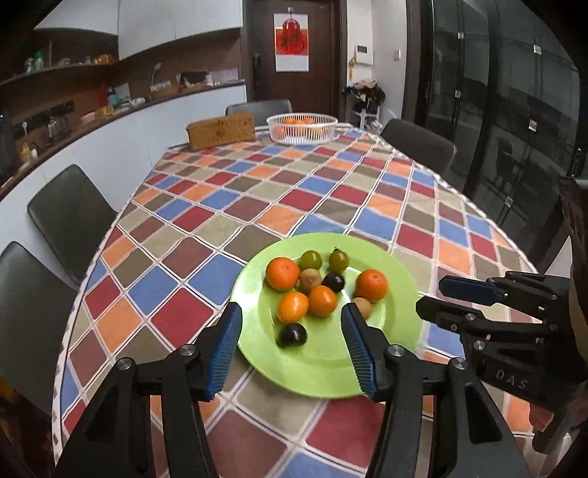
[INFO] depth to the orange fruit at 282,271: 25 centimetres.
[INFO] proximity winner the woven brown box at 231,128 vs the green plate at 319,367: The green plate.
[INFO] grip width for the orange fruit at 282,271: 4 centimetres.
